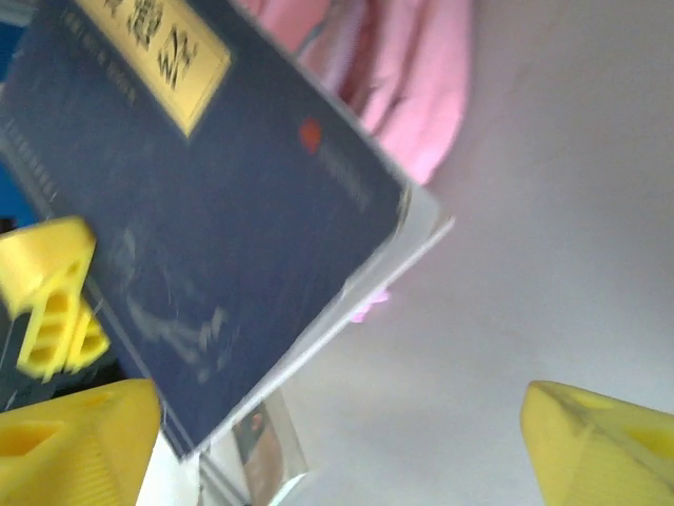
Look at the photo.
What's the distance to the spot at (x=546, y=73) from the camera position in inches? A rough figure will do. Reply in plain English. From where the picture was taken, the spot at (x=546, y=73) is about 8 inches away.
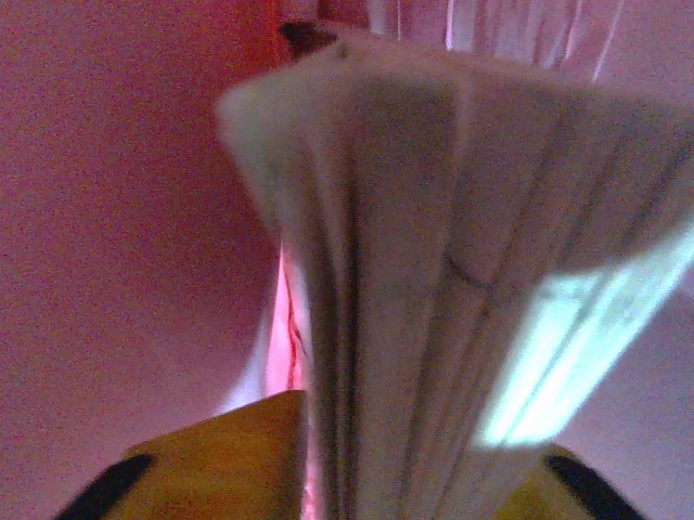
What's the distance to the spot at (x=271, y=428) from the camera position in inches? A rough figure will do. Reply in plain English. From where the picture was taken, the spot at (x=271, y=428) is about 3 inches away.
